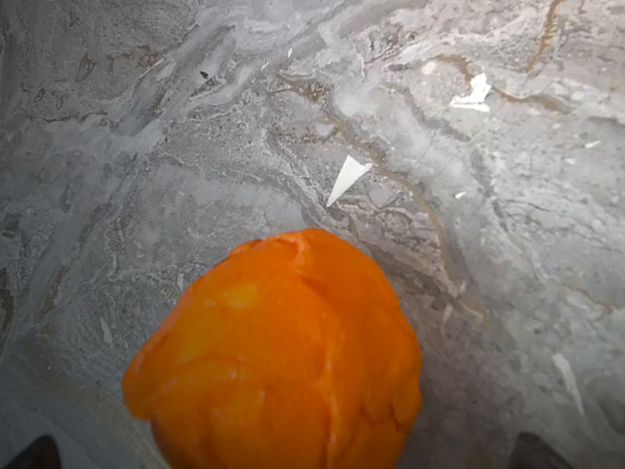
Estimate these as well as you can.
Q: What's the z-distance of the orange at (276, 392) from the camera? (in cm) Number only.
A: 8.5
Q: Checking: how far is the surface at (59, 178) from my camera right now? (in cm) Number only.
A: 22.3
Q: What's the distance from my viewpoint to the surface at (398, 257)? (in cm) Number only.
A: 14.7
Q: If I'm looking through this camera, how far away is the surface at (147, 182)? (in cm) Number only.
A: 19.9
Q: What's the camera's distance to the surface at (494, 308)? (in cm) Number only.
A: 13.3
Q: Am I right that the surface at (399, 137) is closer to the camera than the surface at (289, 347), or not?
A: Nope.
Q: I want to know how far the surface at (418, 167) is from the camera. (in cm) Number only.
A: 15.3
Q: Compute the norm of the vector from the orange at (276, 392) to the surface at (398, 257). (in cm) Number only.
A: 7.4
